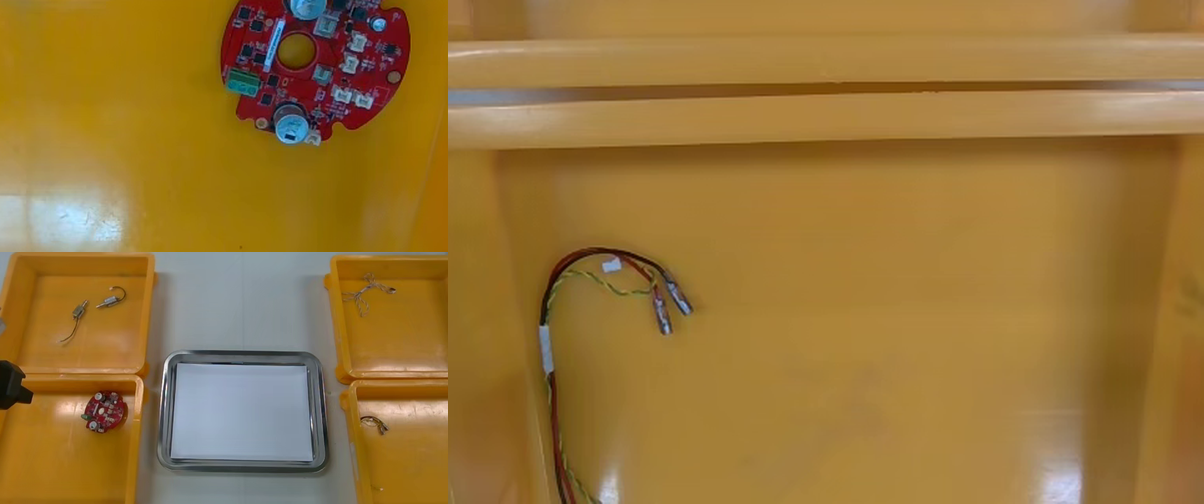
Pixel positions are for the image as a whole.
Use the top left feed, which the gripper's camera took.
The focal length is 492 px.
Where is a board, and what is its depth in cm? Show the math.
Location: (265, 38)
Endpoints: (220, 57), (408, 57)
Apparent span = 408 - 220 = 188 px
Real span ≈ 9.2 cm
Depth = focal length × real span / apparent span = 492 × 9.2 / 188 = 24.1 cm
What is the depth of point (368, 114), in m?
0.250
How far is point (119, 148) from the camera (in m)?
0.276
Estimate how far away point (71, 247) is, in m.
0.302
